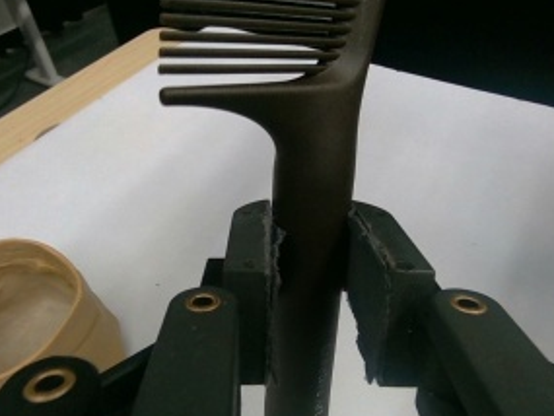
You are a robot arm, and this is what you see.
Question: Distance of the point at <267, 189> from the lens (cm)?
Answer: 34.1 cm

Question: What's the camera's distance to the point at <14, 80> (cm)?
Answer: 176.8 cm

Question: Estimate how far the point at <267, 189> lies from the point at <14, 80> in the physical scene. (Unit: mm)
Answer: 1887 mm

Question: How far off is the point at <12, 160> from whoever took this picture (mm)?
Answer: 367 mm

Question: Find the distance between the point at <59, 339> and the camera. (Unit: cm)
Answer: 17.5 cm

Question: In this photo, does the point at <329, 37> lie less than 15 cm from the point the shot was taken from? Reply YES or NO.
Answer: YES

